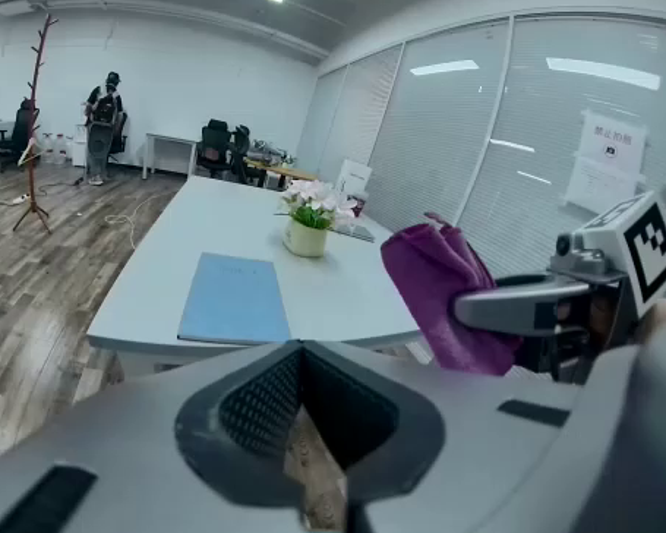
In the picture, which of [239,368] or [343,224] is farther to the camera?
[343,224]

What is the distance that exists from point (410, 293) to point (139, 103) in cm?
469.4

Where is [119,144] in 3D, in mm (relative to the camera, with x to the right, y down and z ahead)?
(-3361, -1839, 2164)

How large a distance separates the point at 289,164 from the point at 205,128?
2073mm

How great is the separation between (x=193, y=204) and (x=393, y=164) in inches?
65.40

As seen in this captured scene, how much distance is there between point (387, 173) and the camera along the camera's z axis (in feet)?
5.995

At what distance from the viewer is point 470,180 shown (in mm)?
1215

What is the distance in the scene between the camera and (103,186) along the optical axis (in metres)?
1.920

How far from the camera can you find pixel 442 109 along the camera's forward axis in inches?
51.63

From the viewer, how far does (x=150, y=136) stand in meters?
2.451

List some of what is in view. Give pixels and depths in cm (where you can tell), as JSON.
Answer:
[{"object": "notebook", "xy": [236, 297], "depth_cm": 32.8}, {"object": "coat stand", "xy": [32, 119]}]

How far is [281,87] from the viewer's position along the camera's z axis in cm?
313.1

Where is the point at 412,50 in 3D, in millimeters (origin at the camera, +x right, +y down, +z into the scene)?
(827, -1940, 1443)

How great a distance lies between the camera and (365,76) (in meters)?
2.048

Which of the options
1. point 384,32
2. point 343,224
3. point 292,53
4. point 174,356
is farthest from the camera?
point 292,53

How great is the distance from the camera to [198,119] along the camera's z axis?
283.3 centimetres

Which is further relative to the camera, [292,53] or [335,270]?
[292,53]

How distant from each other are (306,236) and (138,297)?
379mm
